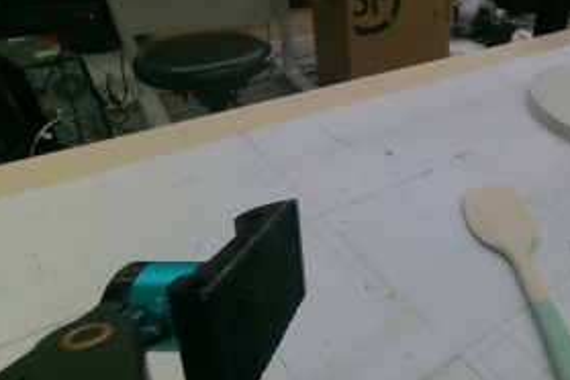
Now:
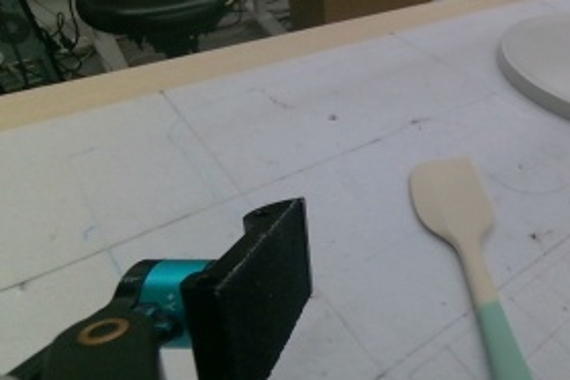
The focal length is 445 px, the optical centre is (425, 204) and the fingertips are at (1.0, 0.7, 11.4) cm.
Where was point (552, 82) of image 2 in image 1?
out of view
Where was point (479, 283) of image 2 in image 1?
[531, 285]
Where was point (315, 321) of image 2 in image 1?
[396, 315]
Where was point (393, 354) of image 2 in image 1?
[464, 341]
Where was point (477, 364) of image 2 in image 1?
[536, 349]
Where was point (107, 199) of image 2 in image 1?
[209, 220]
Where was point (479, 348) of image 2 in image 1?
[536, 336]
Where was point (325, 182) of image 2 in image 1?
[390, 206]
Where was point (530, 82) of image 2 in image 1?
[559, 121]
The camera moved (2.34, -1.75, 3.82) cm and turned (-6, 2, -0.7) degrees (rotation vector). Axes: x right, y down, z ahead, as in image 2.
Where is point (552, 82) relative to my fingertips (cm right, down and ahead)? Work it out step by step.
Match in image 1: out of view, so can't triangulate
Depth: about 34.5 cm
Right of the camera = (x - centre x) * depth / focal length = (552 - 425) * 34.5 / 445 = 9.8 cm
Down from the camera = (y - centre y) * depth / focal length = (82 - 204) * 34.5 / 445 = -9.5 cm
From the fingertips = (right, down, depth) - fingertips = (9.8, -9.5, 34.5) - (1.0, 0.7, 11.4) = (8.8, -10.2, 23.1) cm
Would closing now pinch that exact spot? no
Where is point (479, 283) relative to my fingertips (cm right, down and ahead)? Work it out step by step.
Match in image 1: (531, 285)
Lens distortion: small
Without the rotation = (531, 285) rotated by (6, -2, 0.7) degrees = (513, 238)
Parallax in y = 238 - 283 = -45 px
Pixels from centre = 238 - 204 = 34 px
Depth = (focal length * move down - pixels from centre * move ahead) / parallax = (445 * (-1.75) - 34 * 3.82) / (-45) = (-778.75 - 129.88) / (-45) = -908.63 / (-45) = 20.2 cm
Right of the camera = (x - centre x) * depth / focal length = (479 - 425) * 20.2 / 445 = 2.5 cm
Down from the camera = (y - centre y) * depth / focal length = (283 - 204) * 20.2 / 445 = 3.6 cm
From the fingertips = (right, down, depth) - fingertips = (2.5, 3.6, 20.2) - (1.0, 0.7, 11.4) = (1.5, 2.9, 8.8) cm
Would closing now pinch that exact spot? no
